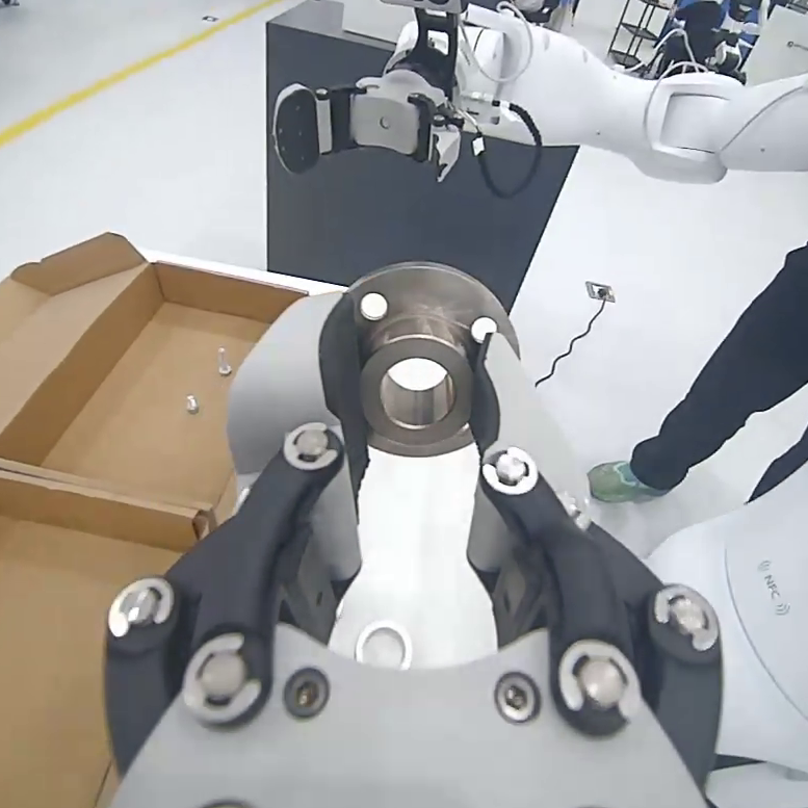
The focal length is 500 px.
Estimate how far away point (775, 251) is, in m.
2.928
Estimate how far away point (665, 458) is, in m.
1.321
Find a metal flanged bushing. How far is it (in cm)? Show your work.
Pixel: (420, 342)
Edges: (428, 263), (447, 451)
Apparent size = √((447 - 428)² + (451 - 263)²) = 189 px
Actual size ≈ 5.2 cm
Distance from the camera = focal length · actual size / apparent size = 500 · 5.2 / 189 = 13.8 cm
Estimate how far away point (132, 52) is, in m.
3.268
